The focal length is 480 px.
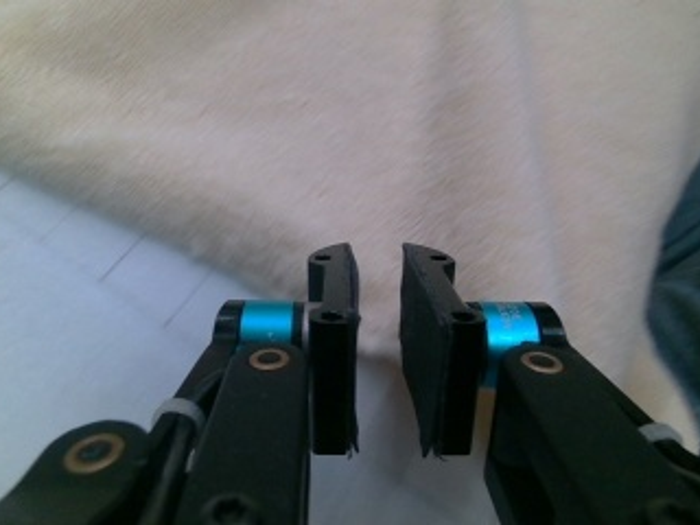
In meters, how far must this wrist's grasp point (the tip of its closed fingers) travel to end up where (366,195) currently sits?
0.046

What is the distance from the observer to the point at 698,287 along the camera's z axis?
0.242 meters

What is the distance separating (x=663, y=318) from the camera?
24.3 centimetres

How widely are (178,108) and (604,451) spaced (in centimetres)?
15.6

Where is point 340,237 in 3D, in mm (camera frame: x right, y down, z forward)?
(-3, -7, 140)

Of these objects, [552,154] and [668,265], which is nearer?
[552,154]

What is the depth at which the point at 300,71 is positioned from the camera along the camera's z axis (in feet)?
0.570

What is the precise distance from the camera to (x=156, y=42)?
175 millimetres

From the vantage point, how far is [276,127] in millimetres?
160

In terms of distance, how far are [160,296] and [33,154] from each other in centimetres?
6.8

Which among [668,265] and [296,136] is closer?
[296,136]

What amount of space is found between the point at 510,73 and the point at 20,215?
17.4 centimetres

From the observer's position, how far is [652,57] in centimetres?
19.4

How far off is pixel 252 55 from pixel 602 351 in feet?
0.494

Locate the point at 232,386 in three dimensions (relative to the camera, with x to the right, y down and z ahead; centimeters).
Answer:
(-1.6, 1.7, 6.5)

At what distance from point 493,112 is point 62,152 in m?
0.146

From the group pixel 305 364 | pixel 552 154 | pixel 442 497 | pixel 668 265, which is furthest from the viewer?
pixel 668 265

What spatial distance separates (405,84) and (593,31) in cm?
8.8

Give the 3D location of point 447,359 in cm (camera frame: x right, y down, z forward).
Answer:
(1.6, 1.6, 7.8)

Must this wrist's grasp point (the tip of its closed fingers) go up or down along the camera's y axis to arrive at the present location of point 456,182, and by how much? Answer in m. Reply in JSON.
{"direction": "up", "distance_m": 0.033}

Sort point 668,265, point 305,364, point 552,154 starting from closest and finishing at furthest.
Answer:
point 305,364 < point 552,154 < point 668,265

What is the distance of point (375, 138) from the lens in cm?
16.1

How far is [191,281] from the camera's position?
0.131 m

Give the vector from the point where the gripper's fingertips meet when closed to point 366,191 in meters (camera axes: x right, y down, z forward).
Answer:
(0.000, -0.030, 0.037)

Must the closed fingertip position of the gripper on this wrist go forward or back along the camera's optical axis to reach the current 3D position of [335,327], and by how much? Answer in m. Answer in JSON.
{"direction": "back", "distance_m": 0.037}

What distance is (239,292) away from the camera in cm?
13.1
